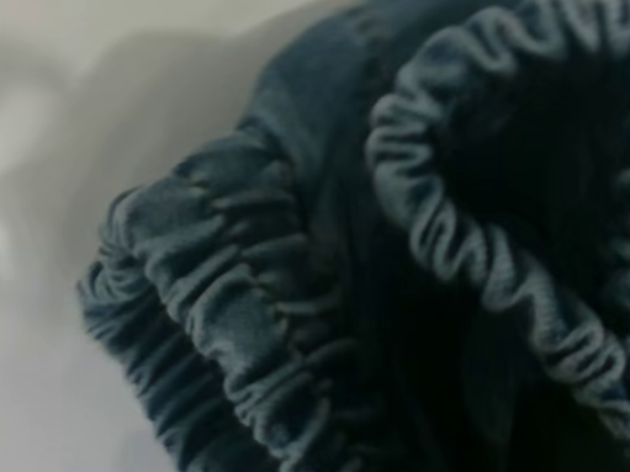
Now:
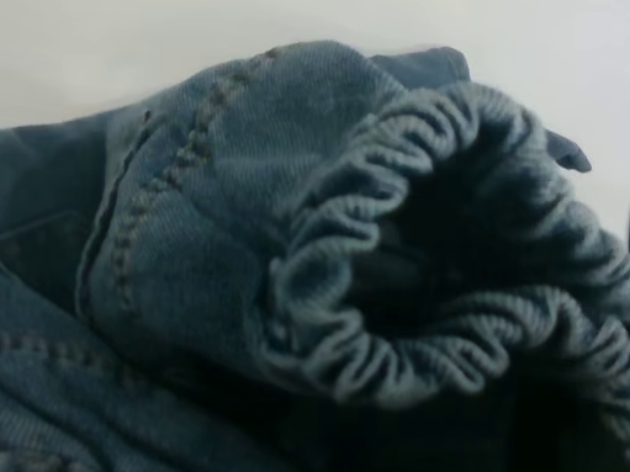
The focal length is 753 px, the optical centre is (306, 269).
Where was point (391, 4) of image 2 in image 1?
out of view
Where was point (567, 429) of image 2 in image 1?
on the gripper
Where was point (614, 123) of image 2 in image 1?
out of view
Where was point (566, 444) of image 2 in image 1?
on the gripper
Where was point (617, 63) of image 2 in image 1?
out of view
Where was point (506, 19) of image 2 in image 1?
out of view
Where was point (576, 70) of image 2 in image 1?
out of view
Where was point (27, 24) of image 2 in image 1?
out of view
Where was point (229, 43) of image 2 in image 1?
out of view
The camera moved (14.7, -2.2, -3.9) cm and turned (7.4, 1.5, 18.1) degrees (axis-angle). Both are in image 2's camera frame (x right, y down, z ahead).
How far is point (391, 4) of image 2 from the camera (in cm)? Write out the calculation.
Same point in image 1: out of view, so can't triangulate
Depth ≈ 45.4 cm
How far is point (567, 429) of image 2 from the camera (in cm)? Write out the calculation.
Same point in image 1: it moves with the camera, so can't triangulate
Depth ≈ 10.9 cm
